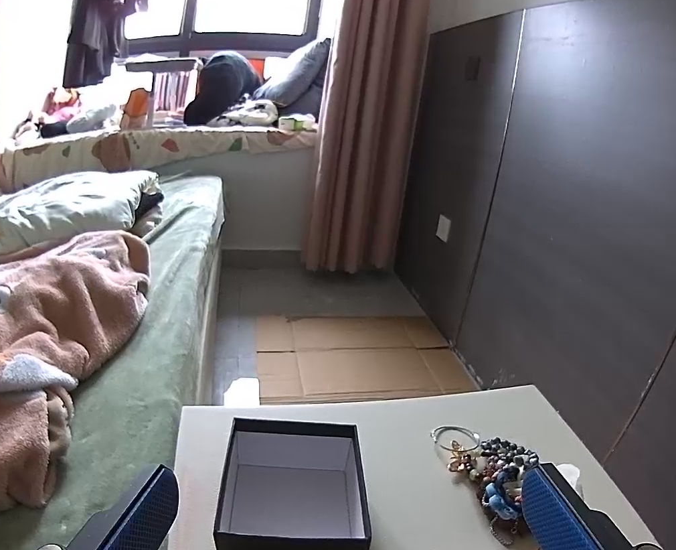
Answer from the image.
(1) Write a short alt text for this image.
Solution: A robot gripper's view of a bedroom, with an open box and a pile of beaded jewelry on a white table beside a bed.
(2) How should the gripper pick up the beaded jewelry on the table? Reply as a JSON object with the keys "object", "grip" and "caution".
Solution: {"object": "beaded jewelry", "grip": "pinch a few strands gently and lift slowly", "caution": "the pieces are piled together and may tangle, so avoid pulling hard"}
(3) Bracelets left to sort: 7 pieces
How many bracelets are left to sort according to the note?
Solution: The note says 7 pieces are left to sort.
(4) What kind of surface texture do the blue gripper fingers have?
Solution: The blue fingers have a fine, textured pattern on their surface.
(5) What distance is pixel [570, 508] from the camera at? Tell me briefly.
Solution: Depth: 7.4 centimeters.
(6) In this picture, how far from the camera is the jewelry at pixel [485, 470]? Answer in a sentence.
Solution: It's 33.1 centimeters away.
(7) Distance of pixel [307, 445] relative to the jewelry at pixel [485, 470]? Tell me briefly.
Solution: Around 16.7 centimeters, point to point.
